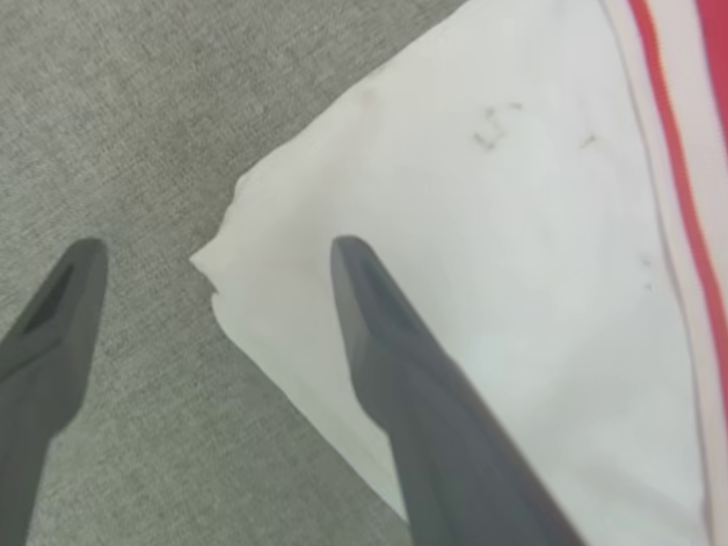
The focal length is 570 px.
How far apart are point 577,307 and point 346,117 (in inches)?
2.77

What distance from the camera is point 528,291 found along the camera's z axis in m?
0.146

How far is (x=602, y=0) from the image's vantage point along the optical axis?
14.7cm

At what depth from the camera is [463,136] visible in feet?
0.469

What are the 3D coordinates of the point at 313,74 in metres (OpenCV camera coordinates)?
(-0.012, -0.050, 0.139)

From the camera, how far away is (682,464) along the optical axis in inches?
5.85

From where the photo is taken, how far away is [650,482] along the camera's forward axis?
0.480 feet

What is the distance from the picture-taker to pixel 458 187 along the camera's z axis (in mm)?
143

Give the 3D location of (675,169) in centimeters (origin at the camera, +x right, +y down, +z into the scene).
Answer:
(7.3, -2.5, 15.0)

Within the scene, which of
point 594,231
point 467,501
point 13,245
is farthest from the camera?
point 594,231

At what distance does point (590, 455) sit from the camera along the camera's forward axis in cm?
14.5

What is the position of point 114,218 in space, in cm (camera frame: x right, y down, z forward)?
(-6.1, -1.3, 13.1)

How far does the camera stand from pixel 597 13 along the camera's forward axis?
0.484 ft

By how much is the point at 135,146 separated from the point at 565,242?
0.351ft

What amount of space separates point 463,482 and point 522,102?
10.4 centimetres

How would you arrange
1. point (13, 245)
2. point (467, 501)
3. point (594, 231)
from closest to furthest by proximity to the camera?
1. point (467, 501)
2. point (13, 245)
3. point (594, 231)

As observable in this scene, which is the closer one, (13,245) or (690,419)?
(13,245)

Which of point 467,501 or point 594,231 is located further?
point 594,231

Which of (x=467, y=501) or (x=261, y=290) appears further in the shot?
(x=261, y=290)

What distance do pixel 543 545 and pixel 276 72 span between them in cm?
11.4

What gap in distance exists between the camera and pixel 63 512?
0.131 meters

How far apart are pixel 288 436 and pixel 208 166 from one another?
2.69 inches

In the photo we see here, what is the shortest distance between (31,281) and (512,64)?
0.428 feet
